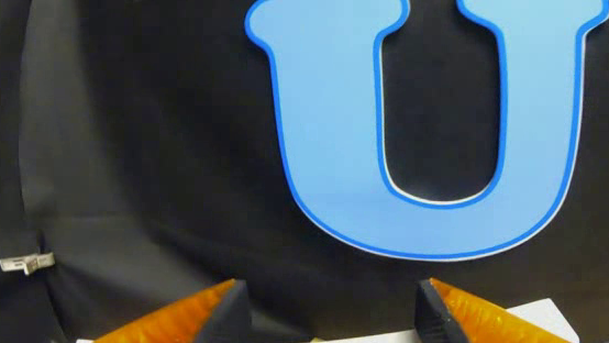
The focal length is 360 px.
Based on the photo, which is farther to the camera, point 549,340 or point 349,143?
point 349,143

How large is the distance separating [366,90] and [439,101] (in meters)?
0.067

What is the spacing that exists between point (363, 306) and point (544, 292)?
0.220m

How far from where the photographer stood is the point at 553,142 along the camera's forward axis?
0.246 meters

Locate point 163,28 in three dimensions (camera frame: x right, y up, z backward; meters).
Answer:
(-0.187, 0.205, -0.395)

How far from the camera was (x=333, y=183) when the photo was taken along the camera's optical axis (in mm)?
357

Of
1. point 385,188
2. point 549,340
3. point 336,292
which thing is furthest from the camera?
point 336,292

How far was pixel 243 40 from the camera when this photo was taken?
347 mm

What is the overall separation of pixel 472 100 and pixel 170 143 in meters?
0.379

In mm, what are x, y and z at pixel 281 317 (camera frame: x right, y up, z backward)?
(-38, -255, -501)

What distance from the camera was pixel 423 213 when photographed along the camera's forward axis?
0.323 meters

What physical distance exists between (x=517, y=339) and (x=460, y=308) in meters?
0.031

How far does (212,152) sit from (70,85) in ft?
1.072

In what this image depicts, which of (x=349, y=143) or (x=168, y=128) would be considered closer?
(x=349, y=143)

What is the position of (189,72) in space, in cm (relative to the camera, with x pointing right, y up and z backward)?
(-14.3, 13.5, -39.8)

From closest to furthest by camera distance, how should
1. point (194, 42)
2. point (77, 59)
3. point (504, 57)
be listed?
point (504, 57) < point (194, 42) < point (77, 59)

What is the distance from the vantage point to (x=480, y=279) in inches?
12.79

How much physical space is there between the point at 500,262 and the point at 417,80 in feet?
0.730

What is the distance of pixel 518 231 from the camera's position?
286mm

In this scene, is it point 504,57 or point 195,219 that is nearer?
point 504,57

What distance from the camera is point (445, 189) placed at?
307mm

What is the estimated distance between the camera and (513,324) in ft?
0.321

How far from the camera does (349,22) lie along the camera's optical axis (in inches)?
11.38
